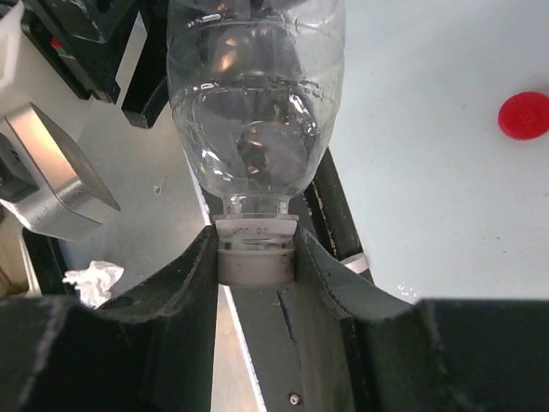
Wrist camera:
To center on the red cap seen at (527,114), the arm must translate right.
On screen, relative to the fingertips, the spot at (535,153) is higher.
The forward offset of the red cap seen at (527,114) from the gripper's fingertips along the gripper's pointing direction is 106 mm.
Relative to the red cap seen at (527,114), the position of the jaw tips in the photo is lower.
